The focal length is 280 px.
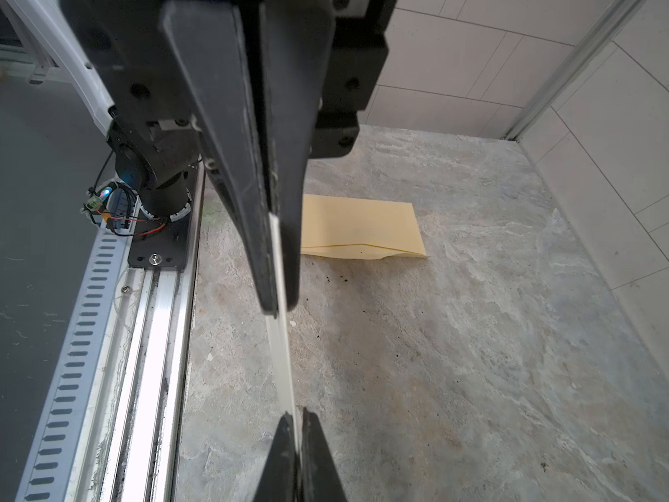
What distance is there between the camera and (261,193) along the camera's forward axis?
0.075m

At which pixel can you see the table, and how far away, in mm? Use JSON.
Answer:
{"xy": [476, 347], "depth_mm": 429}

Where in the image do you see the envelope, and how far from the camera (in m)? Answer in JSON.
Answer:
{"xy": [363, 226], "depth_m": 0.488}

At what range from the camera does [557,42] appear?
0.653m

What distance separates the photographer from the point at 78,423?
0.802 ft

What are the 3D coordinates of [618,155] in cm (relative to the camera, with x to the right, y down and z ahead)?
(51.7, -16.3, 61.2)

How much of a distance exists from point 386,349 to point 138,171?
362mm

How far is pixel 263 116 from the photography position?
0.076 m

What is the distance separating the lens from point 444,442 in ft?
1.143

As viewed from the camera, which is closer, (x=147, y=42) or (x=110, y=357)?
(x=147, y=42)

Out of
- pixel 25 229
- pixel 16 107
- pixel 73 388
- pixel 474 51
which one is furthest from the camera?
pixel 474 51

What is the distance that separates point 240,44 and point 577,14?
0.803m

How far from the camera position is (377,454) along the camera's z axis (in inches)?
12.56

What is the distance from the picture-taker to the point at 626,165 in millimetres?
599

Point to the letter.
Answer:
(282, 356)

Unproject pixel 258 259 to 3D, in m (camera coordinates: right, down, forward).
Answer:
(-0.021, 0.003, 0.076)

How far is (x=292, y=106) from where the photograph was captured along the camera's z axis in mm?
77

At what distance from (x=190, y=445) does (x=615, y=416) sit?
56.8 cm

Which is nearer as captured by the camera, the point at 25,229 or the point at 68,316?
the point at 68,316

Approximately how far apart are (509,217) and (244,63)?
0.640 meters
